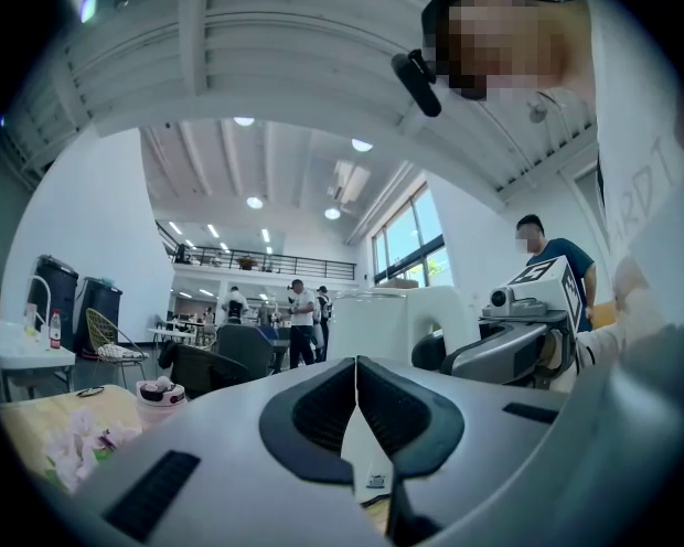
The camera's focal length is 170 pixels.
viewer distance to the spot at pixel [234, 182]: 16.7 feet
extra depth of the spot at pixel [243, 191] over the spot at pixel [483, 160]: 14.3 feet
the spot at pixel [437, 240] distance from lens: 10.8 feet
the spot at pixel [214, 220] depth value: 17.7 feet
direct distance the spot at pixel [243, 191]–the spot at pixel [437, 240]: 22.8 feet
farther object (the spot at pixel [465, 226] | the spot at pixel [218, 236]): the spot at pixel [218, 236]
